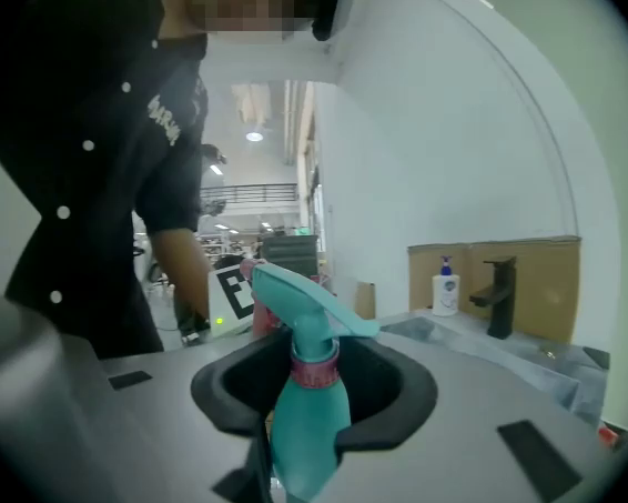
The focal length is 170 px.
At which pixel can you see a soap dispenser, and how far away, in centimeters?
(444, 288), 38.8 centimeters

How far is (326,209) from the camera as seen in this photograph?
2.063m

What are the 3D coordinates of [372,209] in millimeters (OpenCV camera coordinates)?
(366, -264, 990)

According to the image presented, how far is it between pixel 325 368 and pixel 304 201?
5.382 meters

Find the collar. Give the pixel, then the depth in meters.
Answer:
(315, 371), 0.096 meters

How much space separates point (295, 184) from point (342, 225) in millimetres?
4485

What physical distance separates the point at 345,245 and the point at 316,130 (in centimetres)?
174.0

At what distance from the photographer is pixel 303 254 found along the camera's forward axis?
4.921 feet

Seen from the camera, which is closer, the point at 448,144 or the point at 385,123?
the point at 448,144

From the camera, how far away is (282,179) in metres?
5.381

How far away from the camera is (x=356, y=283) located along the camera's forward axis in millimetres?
1299

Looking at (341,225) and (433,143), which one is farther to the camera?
(341,225)

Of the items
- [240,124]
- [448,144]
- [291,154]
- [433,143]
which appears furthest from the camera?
[291,154]

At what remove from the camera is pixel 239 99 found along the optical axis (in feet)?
10.129

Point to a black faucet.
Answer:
[498,292]

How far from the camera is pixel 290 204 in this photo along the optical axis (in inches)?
212.59

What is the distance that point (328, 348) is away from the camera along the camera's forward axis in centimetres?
9.7

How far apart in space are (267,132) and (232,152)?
1295 millimetres

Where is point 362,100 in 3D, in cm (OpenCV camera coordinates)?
(31.1, -97.2, 81.5)

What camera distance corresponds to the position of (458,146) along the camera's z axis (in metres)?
0.362

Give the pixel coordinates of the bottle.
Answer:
(304, 430)
